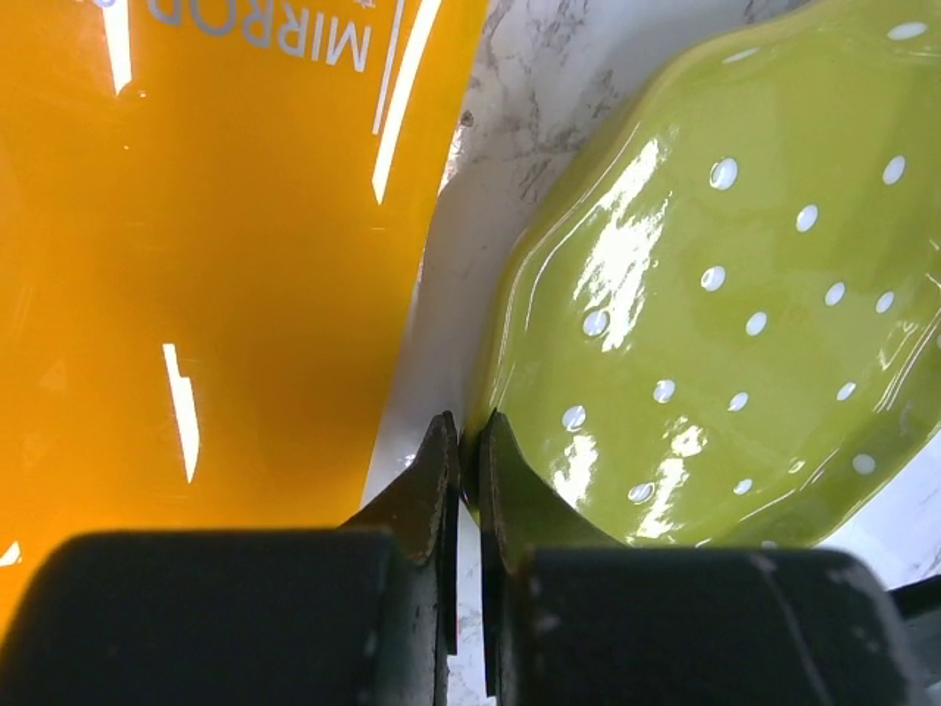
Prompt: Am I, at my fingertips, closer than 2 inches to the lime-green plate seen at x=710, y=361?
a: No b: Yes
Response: a

